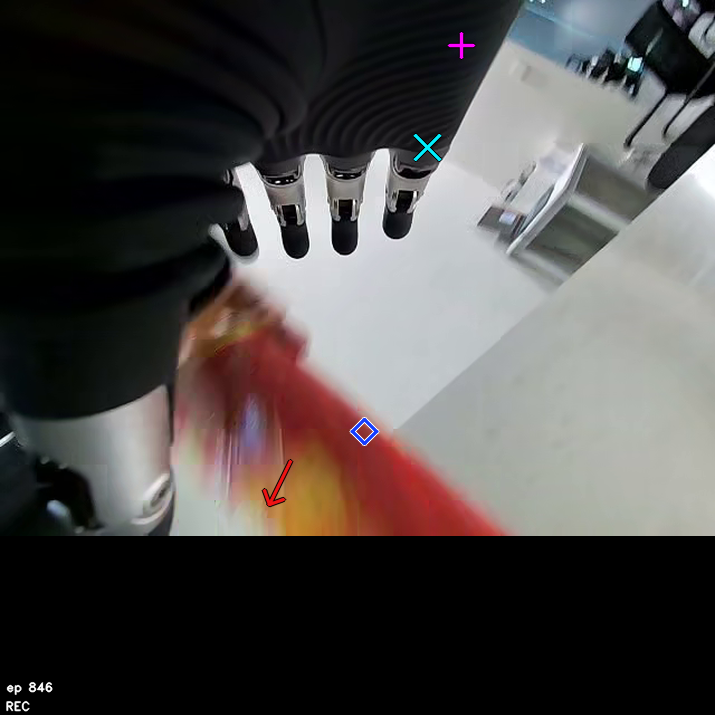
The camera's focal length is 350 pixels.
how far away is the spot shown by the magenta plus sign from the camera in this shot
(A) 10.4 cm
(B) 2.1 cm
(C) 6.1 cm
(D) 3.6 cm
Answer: (C) 6.1 cm
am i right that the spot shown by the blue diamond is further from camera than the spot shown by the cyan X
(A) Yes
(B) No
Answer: (A) Yes
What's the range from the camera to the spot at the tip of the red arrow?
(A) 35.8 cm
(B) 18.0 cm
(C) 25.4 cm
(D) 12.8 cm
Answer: (D) 12.8 cm
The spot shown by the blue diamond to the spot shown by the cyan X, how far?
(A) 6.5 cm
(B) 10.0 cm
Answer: (B) 10.0 cm
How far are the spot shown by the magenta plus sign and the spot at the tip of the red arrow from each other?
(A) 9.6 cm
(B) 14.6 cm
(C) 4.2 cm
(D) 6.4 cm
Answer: (B) 14.6 cm
